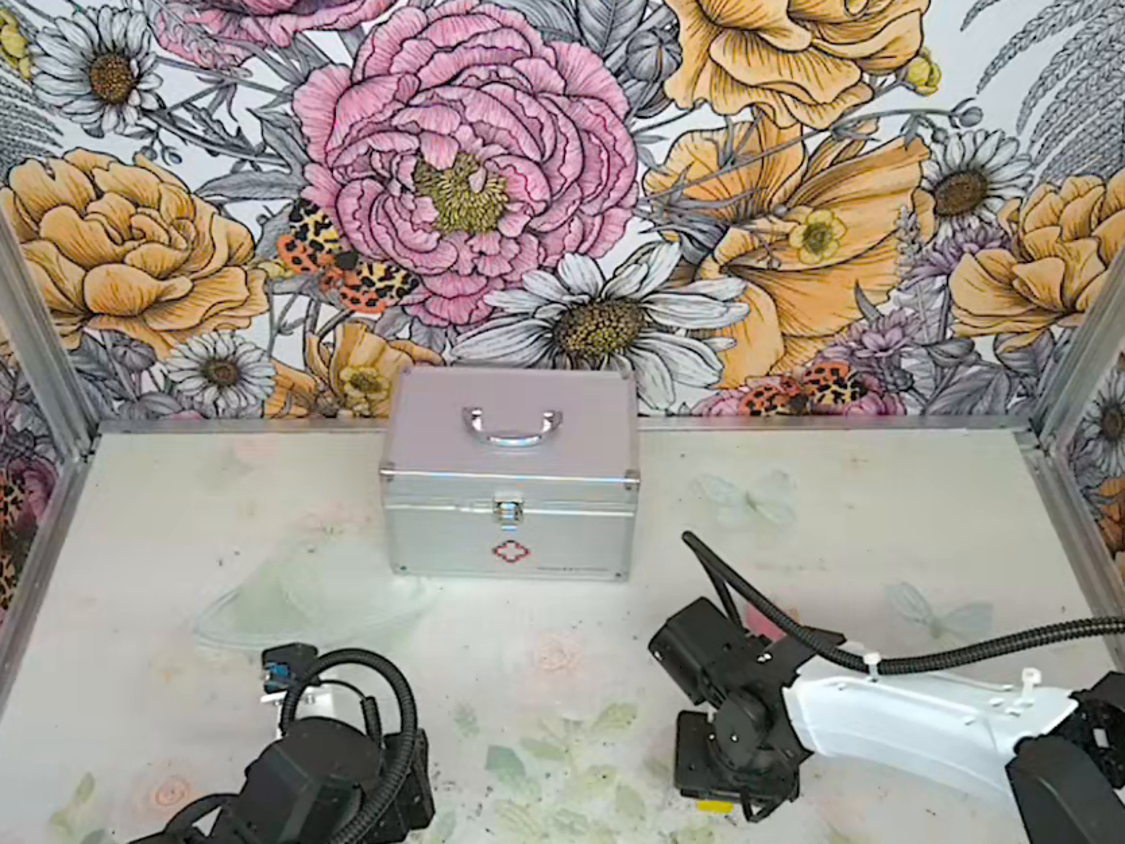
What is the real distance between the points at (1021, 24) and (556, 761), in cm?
79.1
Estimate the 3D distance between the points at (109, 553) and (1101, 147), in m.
1.102
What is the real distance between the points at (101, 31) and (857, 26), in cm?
67.6
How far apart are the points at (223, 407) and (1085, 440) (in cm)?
104.7
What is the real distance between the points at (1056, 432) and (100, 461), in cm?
116.7
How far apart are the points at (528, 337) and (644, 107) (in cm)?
30.0
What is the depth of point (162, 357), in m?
1.211
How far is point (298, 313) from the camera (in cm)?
115.2
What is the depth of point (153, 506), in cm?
116.2
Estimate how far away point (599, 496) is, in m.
0.997
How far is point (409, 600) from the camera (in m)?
1.075
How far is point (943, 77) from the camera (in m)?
0.950
